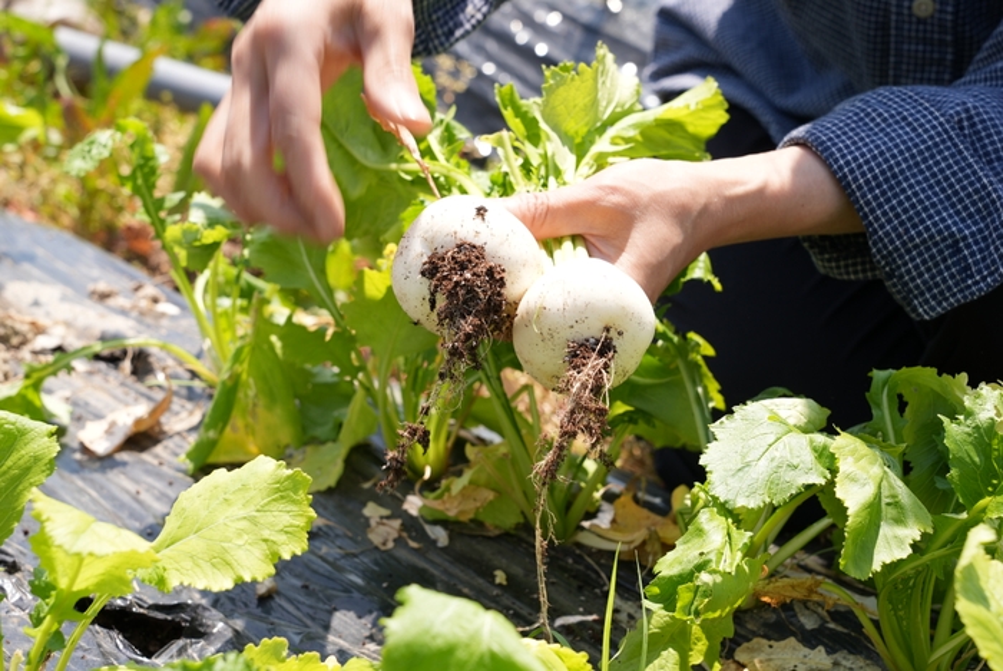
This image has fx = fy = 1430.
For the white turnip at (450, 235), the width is 8.0 centimeters.
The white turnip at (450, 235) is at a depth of 79.2 centimeters.
